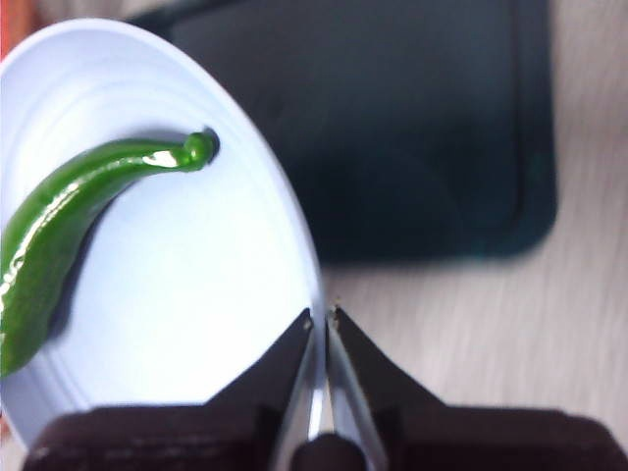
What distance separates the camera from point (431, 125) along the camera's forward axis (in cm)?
20.6

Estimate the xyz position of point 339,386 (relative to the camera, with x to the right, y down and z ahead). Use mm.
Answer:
(4, 36, 106)

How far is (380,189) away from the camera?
8.57 inches

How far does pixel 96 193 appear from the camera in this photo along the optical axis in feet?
0.560

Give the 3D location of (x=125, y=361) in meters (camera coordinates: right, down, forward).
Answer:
(-0.084, 0.055, 0.190)

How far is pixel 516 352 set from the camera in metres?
0.192

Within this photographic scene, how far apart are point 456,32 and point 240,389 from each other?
18.4cm

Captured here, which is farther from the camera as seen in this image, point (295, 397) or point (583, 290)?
point (583, 290)

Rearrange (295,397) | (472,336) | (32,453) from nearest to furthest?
1. (32,453)
2. (295,397)
3. (472,336)

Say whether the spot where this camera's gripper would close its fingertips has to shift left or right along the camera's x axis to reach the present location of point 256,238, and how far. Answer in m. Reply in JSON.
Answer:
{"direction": "left", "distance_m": 0.022}

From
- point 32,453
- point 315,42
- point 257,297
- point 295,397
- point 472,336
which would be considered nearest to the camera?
point 32,453

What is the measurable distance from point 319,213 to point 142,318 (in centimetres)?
10.0

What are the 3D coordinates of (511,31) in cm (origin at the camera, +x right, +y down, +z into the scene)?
(8.1, -8.7, 19.0)

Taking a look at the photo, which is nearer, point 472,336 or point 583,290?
point 583,290

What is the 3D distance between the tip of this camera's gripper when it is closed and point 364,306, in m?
0.095

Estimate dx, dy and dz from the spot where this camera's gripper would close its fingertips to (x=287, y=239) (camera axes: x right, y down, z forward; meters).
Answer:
(-0.011, -0.024, 0.009)

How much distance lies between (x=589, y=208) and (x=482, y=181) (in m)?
0.043

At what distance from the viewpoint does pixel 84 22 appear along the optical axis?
14.1 cm

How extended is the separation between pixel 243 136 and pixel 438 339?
13.4cm

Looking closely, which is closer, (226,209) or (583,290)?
(226,209)

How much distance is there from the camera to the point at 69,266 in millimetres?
191

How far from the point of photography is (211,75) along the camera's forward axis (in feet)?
0.883

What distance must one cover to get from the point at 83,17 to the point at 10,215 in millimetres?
215

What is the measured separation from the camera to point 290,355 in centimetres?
9.8

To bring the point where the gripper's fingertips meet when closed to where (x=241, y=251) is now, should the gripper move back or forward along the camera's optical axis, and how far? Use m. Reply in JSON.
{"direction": "forward", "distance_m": 0.022}

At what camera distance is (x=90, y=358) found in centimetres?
19.8

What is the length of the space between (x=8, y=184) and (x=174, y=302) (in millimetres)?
92
